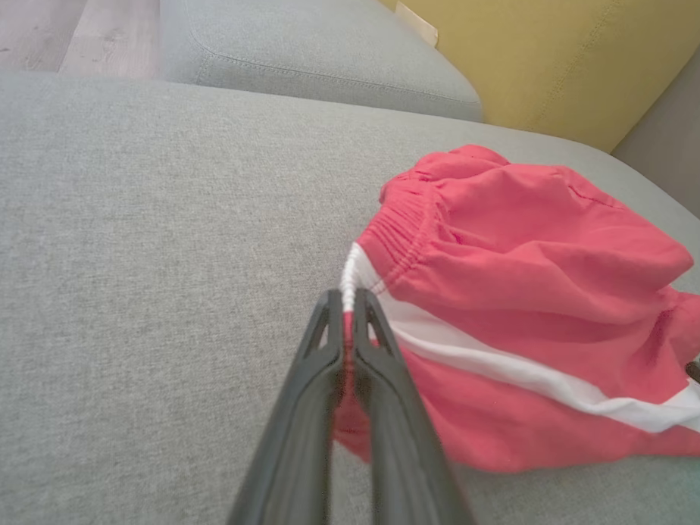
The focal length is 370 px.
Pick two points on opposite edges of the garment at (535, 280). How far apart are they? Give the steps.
True size ≈ 13.5 cm
Edges: (528, 165), (548, 467)
Apparent size = √((548 − 528)² + (467 − 165)²) = 303 px
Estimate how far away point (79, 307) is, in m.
0.153
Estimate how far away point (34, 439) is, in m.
0.120
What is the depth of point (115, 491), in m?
0.119
